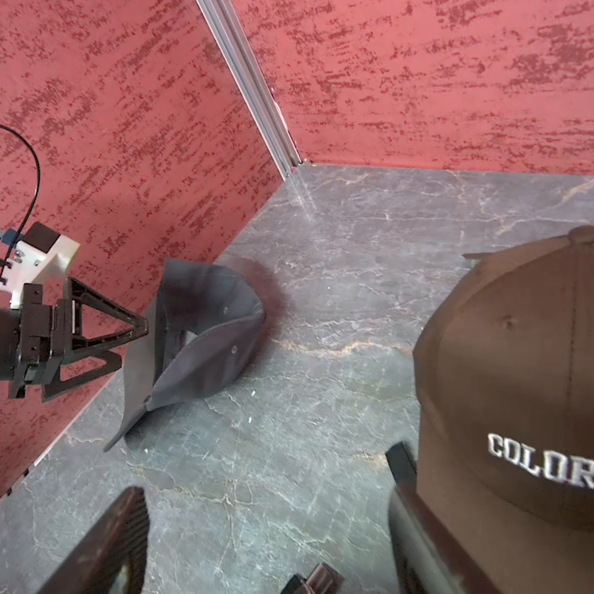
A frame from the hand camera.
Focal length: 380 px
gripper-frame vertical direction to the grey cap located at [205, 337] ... down
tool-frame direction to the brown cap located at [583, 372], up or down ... down
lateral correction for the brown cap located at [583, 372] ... right
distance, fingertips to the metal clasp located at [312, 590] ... 242 millimeters
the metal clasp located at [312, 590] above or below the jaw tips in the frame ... below
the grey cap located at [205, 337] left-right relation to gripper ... left
